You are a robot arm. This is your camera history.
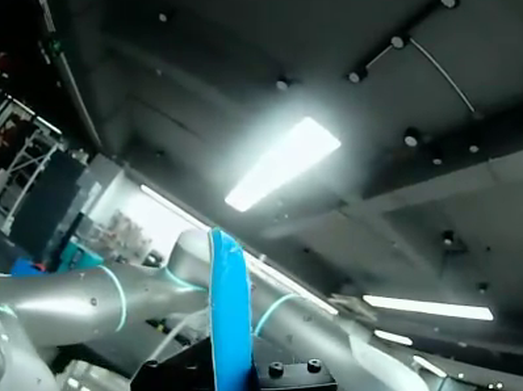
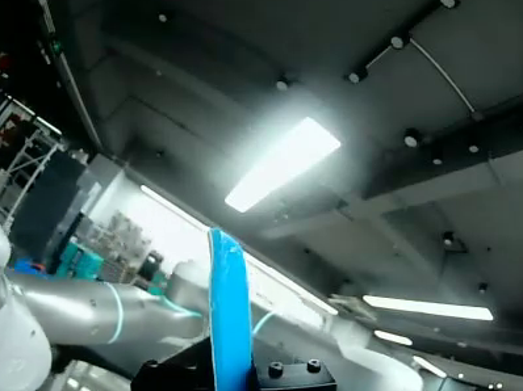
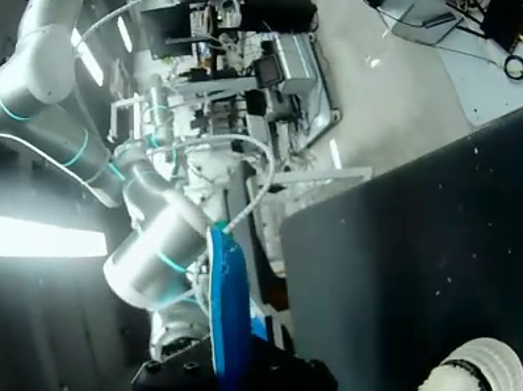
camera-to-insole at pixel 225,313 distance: 8 centimetres
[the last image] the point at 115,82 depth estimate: 441 centimetres
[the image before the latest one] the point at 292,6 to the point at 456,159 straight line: 160 centimetres
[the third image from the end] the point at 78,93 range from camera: 352 centimetres
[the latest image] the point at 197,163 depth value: 482 centimetres
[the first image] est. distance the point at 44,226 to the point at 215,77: 216 centimetres
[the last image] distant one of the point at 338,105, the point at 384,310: the point at 338,105
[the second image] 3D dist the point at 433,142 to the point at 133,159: 470 centimetres
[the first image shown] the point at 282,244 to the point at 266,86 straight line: 306 centimetres
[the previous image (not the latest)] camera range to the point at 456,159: 168 centimetres
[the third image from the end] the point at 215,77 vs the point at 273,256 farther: the point at 273,256
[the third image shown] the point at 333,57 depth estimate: 163 centimetres
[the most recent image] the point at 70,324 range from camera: 283 centimetres
